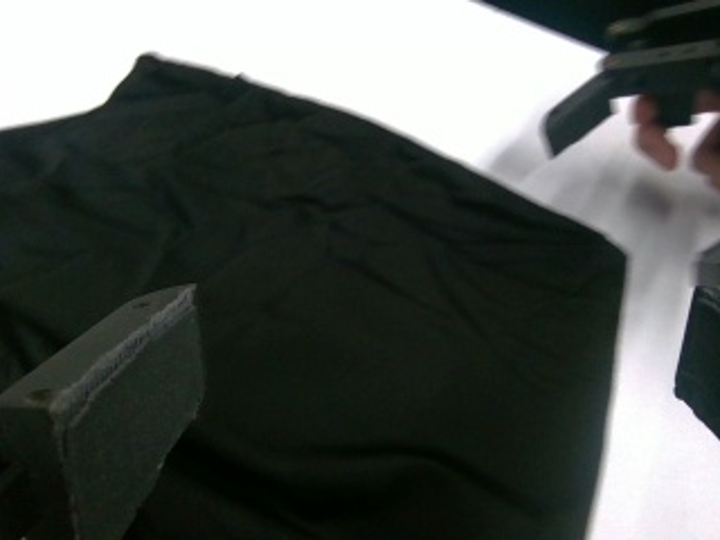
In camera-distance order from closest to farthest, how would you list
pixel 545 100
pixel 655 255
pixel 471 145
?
pixel 655 255
pixel 471 145
pixel 545 100

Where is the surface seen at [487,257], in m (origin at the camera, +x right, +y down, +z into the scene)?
(0.057, -0.005, 0.213)

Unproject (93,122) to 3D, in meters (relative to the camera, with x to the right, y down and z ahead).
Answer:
(-0.121, -0.067, 0.230)

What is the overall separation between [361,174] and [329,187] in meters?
0.019

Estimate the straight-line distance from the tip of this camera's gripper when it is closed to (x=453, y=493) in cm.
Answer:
6.6

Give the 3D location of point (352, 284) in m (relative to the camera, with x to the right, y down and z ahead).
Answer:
(-0.003, 0.006, 0.190)

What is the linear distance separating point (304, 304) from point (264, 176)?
0.073 meters

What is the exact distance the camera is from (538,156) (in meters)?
0.285

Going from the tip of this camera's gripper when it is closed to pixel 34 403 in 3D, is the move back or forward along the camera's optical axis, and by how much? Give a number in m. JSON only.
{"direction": "back", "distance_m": 0.057}

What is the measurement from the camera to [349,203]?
22.0cm

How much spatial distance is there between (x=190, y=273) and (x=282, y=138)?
0.303 ft

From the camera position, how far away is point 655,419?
0.177 m

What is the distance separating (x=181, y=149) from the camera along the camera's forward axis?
22.5 cm

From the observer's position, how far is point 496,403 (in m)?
0.165

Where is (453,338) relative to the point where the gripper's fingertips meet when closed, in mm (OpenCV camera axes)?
(16, 19, 70)

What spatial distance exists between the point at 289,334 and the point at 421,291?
2.23 inches

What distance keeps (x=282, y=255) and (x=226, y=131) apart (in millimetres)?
83

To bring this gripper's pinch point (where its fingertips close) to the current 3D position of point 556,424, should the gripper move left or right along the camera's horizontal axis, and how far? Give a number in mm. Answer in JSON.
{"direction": "right", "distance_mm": 49}

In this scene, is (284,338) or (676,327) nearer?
(284,338)

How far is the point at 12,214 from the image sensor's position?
0.600ft

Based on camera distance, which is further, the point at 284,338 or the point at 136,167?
the point at 136,167

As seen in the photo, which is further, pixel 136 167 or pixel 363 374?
pixel 136 167

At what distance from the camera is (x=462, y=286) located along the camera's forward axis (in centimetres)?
20.0

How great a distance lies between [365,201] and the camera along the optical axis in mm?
223

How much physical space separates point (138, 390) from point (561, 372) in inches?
6.09

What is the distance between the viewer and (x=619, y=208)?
263 mm

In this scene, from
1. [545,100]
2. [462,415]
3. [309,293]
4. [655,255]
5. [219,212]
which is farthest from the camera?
[545,100]
